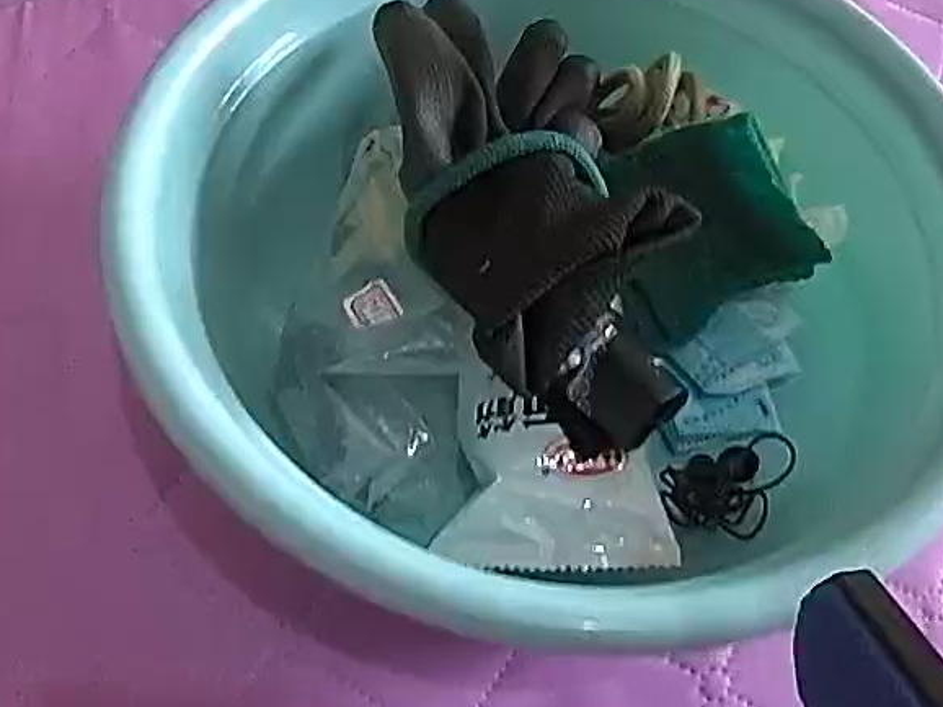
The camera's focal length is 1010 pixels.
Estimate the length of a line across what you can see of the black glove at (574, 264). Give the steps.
True size ≈ 14.6 cm
Opposite edges: (392, 4), (676, 409)
Size in the image = sqrt((676 - 392)^2 + (409 - 4)^2) = 495 px
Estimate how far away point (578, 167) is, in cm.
26.1
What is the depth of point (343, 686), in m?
0.280
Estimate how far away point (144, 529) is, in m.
0.307
